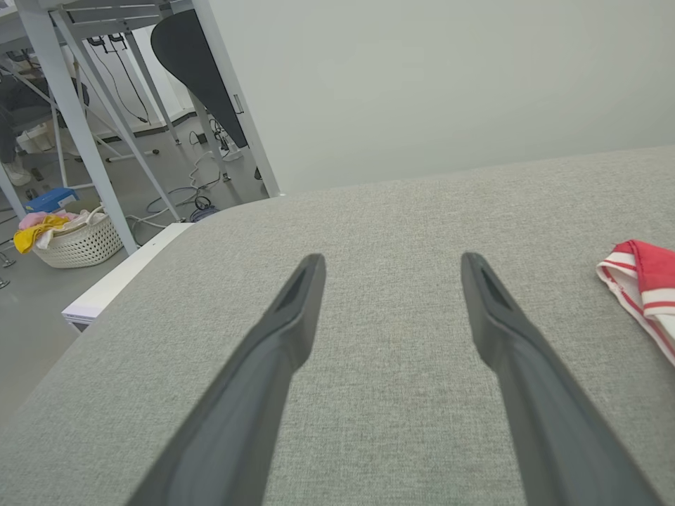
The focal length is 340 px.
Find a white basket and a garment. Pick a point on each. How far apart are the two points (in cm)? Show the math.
White basket: pixel (84, 244), depth ≈ 112.6 cm
Garment: pixel (24, 237), depth ≈ 107.6 cm
Difference across the image ≈ 17.3 cm
Depth difference = 112.6 - 107.6 = 5.0 cm
Straight-line distance = sqrt(difference across the image^2 + depth difference^2) = sqrt(17.3^2 + 5.0^2) = 18.0 cm
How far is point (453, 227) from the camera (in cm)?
31.7
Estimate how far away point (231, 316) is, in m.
0.284
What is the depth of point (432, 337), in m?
0.225
